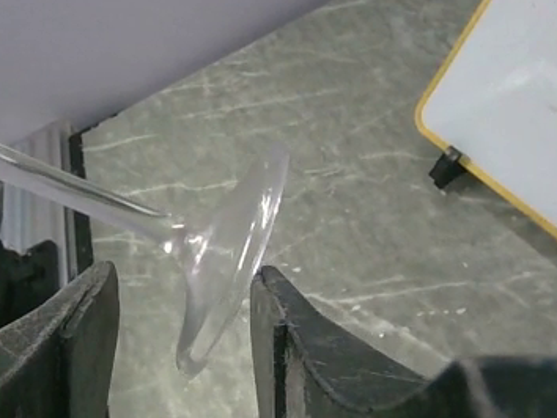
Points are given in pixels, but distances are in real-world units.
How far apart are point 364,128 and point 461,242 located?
15.7cm

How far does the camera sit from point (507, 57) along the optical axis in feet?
1.670

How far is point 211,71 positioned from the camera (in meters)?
0.744

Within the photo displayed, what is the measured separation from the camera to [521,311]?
19.04 inches

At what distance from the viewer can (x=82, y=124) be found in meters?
0.811

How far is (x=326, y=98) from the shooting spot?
65.7 cm

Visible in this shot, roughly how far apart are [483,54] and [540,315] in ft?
0.693

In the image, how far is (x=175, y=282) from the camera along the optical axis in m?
0.609

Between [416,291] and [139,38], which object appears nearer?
[416,291]

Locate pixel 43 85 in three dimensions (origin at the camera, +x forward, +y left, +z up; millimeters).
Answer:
(745, 294, 155)

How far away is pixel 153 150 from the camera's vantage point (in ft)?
2.340

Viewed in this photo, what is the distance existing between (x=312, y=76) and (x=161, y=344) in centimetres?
32.7

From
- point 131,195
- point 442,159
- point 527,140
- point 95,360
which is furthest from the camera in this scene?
point 131,195

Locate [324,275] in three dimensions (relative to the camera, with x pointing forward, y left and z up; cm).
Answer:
(55.5, -4.0, -5.9)

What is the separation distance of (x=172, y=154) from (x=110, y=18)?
177 millimetres

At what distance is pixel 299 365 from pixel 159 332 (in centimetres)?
51.7

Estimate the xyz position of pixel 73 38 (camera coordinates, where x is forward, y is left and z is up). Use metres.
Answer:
(0.707, 0.243, 0.202)

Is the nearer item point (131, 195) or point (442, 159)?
point (442, 159)

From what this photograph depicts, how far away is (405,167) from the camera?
58.2 centimetres

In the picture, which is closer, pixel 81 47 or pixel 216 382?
pixel 216 382

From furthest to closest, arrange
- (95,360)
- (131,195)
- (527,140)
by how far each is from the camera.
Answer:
1. (131,195)
2. (527,140)
3. (95,360)

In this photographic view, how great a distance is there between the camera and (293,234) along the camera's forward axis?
1.929ft

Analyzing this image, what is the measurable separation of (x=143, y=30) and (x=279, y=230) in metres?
0.313
